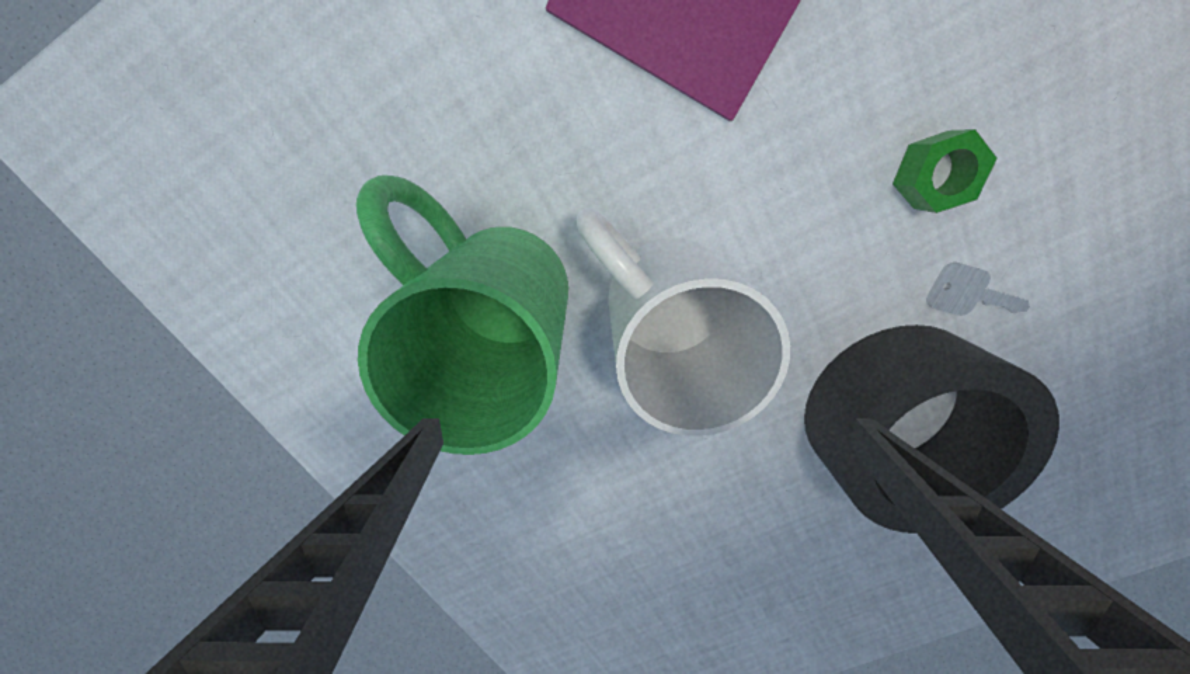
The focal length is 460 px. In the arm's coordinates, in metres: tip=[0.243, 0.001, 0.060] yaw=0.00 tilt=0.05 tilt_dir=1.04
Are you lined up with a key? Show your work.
Key: pixel (968, 291)
Going straight down, the gripper lands at: (613, 269)
Offset right in the picture ≈ 0.191 m
Offset up in the picture ≈ -0.013 m
Picture right, in the arm's axes = (cos(yaw), sin(yaw)) = (cos(0.00), sin(0.00)) = (1.000, 0.000)
Picture up, in the arm's axes = (-sin(yaw), cos(yaw)) = (0.000, 1.000)
Move = offset right · picture right + offset up · picture up = 0.191 · (1.000, 0.000) + (-0.013) · (0.000, 1.000) = (0.191, -0.013) m
Target = tip + move = (0.243, 0.001) + (0.191, -0.013) = (0.434, -0.012) m
Length of the move = √(0.191² + (-0.013)²) = 0.191 m
Lined up (within 0.02 m)? 0.191 ≥ 0.02, so no
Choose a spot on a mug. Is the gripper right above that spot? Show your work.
Mug: pixel (689, 336)
Going straight down, the gripper lands at: (613, 269)
Offset right in the picture ≈ 0.042 m
Offset up in the picture ≈ -0.037 m
Picture right, in the arm's axes = (cos(yaw), sin(yaw)) = (cos(0.00), sin(0.00)) = (1.000, 0.000)
Picture up, in the arm's axes = (-sin(yaw), cos(yaw)) = (0.000, 1.000)
Move = offset right · picture right + offset up · picture up = 0.042 · (1.000, 0.000) + (-0.037) · (0.000, 1.000) = (0.042, -0.037) m
Target = tip + move = (0.243, 0.001) + (0.042, -0.037) = (0.285, -0.036) m
Length of the move = √(0.042² + (-0.037)²) = 0.056 m
Lined up (within 0.02 m)? 0.056 ≥ 0.02, so no
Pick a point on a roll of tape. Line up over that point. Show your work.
Roll of tape: pixel (967, 440)
Going straight down, the gripper lands at: (613, 269)
Offset right in the picture ≈ 0.204 m
Offset up in the picture ≈ -0.098 m
Picture right, in the arm's axes = (cos(yaw), sin(yaw)) = (cos(0.00), sin(0.00)) = (1.000, 0.000)
Picture up, in the arm's axes = (-sin(yaw), cos(yaw)) = (0.000, 1.000)
Move = offset right · picture right + offset up · picture up = 0.204 · (1.000, 0.000) + (-0.098) · (0.000, 1.000) = (0.204, -0.098) m
Target = tip + move = (0.243, 0.001) + (0.204, -0.098) = (0.447, -0.097) m
Length of the move = √(0.204² + (-0.098)²) = 0.226 m
Lined up to begin with (within 0.02 m)? 0.226 ≥ 0.02, so no
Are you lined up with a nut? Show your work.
Nut: pixel (960, 177)
Going straight down, the gripper lands at: (613, 269)
Offset right in the picture ≈ 0.165 m
Offset up in the picture ≈ 0.045 m
Picture right, in the arm's axes = (cos(yaw), sin(yaw)) = (cos(0.00), sin(0.00)) = (1.000, 0.000)
Picture up, in the arm's axes = (-sin(yaw), cos(yaw)) = (0.000, 1.000)
Move = offset right · picture right + offset up · picture up = 0.165 · (1.000, 0.000) + 0.045 · (0.000, 1.000) = (0.165, 0.045) m
Target = tip + move = (0.243, 0.001) + (0.165, 0.045) = (0.408, 0.046) m
Length of the move = √(0.165² + 0.045²) = 0.171 m
Lined up (within 0.02 m)? 0.171 ≥ 0.02, so no
